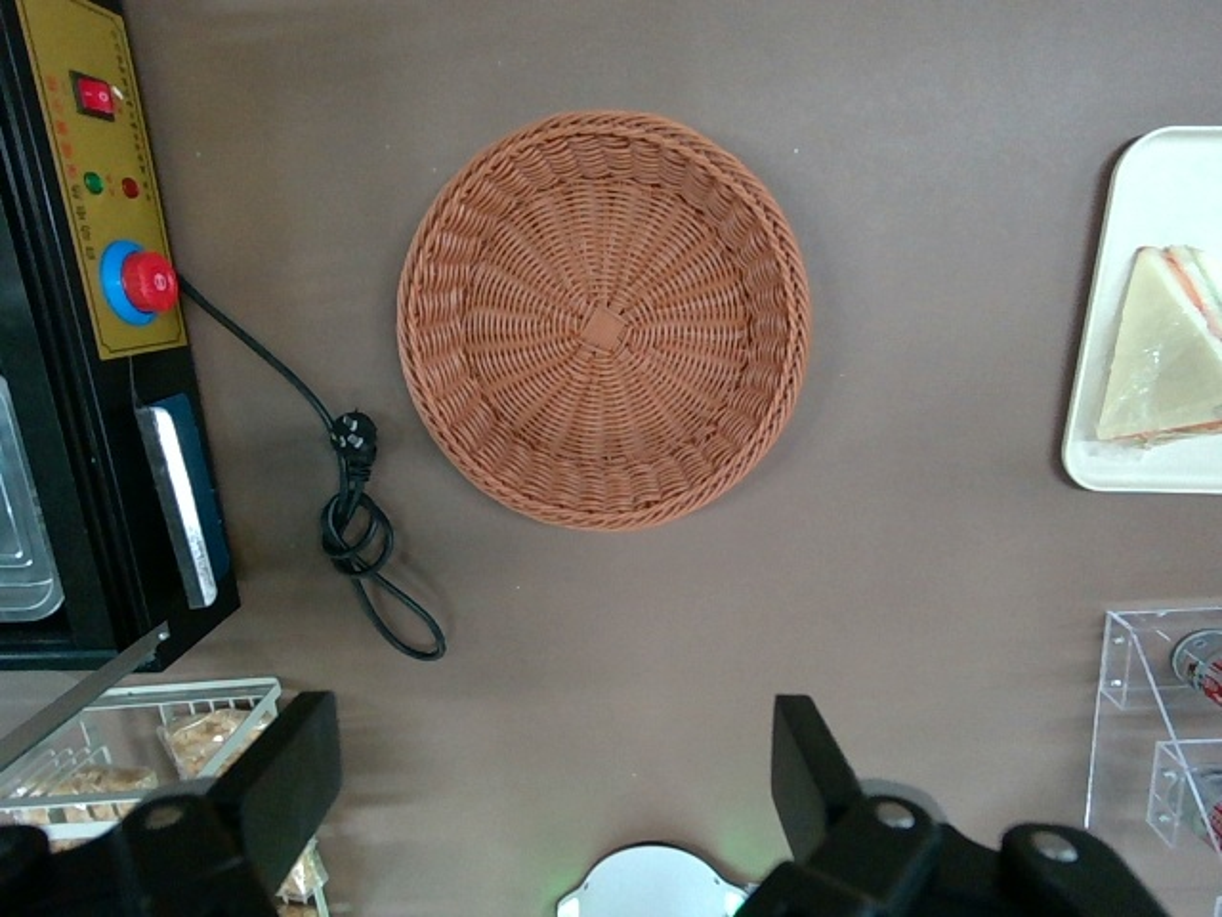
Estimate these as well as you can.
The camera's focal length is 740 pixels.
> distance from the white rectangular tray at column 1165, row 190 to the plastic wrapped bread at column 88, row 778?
~934 mm.
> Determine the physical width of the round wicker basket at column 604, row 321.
~290 mm.
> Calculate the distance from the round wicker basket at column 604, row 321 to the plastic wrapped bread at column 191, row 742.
~516 mm.
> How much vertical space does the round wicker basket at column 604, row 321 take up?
~59 mm.
